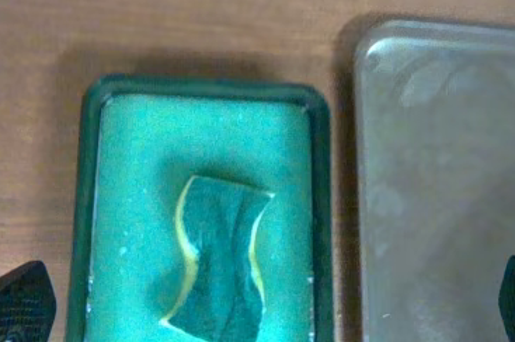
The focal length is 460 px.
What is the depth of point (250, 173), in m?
0.381
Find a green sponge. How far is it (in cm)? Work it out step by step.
Pixel: (218, 310)
Endpoints: (209, 341), (229, 181)
Size in the image = sqrt((229 - 209)^2 + (341 - 181)^2) = 161 px
Actual size ≈ 11.5 cm
Depth = focal length * actual size / size in the image = 460 * 11.5 / 161 = 32.9 cm
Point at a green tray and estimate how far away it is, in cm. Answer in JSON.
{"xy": [115, 86], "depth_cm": 35.6}
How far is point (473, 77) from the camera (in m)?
0.451
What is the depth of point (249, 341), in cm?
32.8
